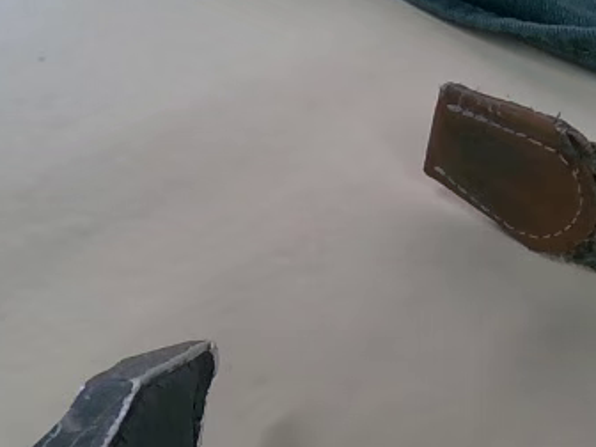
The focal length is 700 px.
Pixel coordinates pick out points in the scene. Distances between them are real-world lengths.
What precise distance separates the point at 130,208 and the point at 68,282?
22mm

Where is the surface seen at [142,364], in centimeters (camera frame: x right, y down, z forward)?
(-2.0, 1.8, 9.1)

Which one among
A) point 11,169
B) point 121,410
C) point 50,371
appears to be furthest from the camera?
point 11,169

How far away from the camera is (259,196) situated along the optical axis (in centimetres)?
15.9

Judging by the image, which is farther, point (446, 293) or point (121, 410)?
point (446, 293)

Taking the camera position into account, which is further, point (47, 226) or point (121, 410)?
point (47, 226)

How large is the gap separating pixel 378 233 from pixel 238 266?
3.1 centimetres

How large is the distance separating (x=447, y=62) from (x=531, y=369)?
103 millimetres

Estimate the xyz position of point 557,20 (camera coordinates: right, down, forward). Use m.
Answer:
(0.075, -0.059, 0.196)

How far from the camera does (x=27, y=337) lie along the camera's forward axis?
0.14 m

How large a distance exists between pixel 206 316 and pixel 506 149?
0.07 meters

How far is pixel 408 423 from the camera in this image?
0.12m

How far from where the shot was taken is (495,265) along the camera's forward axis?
0.476 ft

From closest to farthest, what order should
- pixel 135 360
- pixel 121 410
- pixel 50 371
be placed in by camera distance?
pixel 121 410 → pixel 135 360 → pixel 50 371

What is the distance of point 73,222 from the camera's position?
0.16m

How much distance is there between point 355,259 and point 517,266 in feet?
0.11

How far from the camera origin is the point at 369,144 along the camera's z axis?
17.1 centimetres

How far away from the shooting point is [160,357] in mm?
96

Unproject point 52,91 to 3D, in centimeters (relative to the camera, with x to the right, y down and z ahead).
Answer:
(-6.1, -3.3, 18.9)

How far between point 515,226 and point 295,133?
58mm

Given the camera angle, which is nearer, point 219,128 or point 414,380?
point 414,380

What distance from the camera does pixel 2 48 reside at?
0.20 metres

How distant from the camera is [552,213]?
0.455 ft
